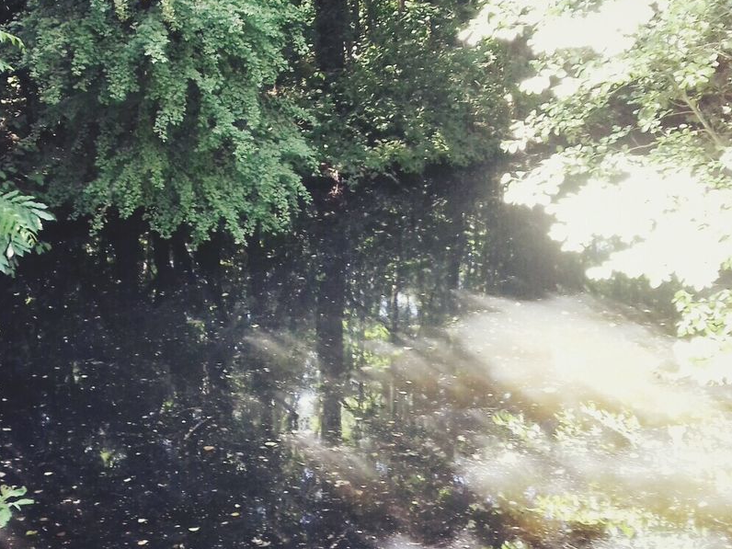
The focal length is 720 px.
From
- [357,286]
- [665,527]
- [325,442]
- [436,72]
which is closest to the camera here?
[665,527]

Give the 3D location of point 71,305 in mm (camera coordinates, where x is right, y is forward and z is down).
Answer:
(-3756, 8947, 399)

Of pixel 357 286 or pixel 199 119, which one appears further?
pixel 357 286

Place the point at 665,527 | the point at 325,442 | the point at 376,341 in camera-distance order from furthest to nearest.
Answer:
the point at 376,341 > the point at 325,442 > the point at 665,527

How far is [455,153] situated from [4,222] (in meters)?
12.4

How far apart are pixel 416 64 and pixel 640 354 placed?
8.99 metres

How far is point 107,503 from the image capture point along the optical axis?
210 inches

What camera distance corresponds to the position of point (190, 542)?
502 cm

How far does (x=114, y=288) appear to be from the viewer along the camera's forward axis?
376 inches

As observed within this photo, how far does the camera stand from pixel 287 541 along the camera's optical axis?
16.7 ft

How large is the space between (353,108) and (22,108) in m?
7.07

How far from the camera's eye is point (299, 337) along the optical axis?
8.52 metres

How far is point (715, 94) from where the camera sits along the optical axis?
28.0 feet

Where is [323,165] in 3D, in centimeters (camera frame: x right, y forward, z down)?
(-84, 1393, -209)

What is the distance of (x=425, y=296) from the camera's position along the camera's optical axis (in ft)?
32.6

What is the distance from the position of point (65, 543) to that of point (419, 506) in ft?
8.45

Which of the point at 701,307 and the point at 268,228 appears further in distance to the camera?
the point at 268,228

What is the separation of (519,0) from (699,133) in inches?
108

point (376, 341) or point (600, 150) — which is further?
point (376, 341)

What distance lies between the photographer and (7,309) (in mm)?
8676

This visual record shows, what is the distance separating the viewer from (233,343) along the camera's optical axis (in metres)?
8.19

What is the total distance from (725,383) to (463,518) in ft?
11.0

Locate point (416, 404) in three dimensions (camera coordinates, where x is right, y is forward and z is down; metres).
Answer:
(0.47, 7.10, 1.26)
